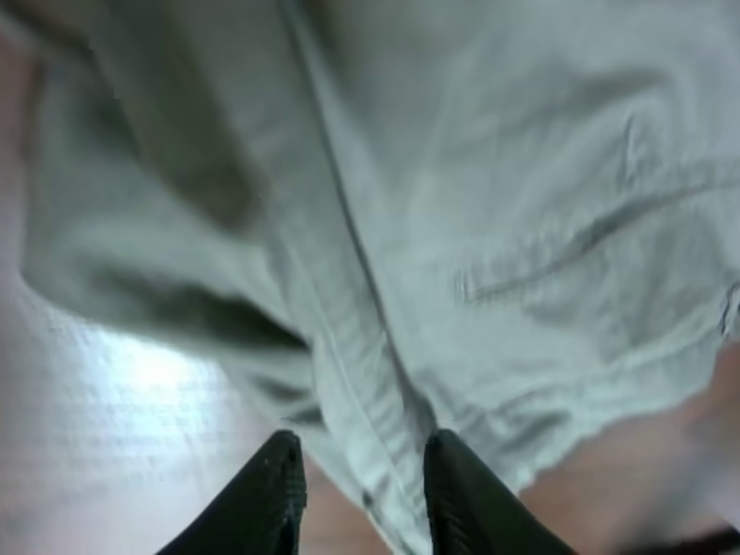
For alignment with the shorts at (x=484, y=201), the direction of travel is right.
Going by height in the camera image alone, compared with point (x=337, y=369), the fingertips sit lower.
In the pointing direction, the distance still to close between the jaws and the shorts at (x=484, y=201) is 4.0 in.
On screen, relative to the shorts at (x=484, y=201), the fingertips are lower.
